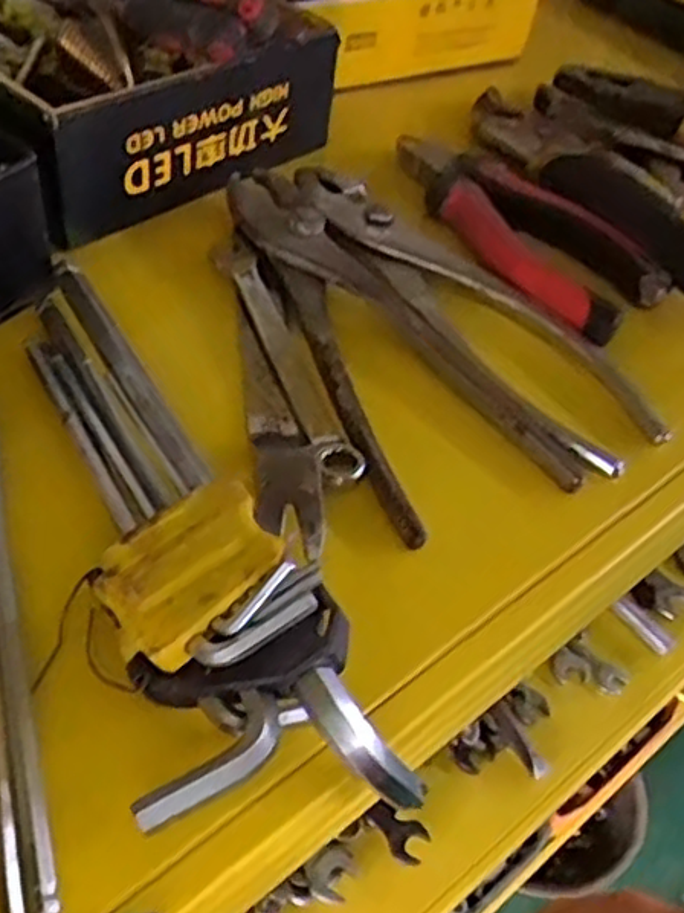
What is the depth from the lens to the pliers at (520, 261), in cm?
37.8
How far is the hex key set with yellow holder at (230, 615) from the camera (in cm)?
26.1
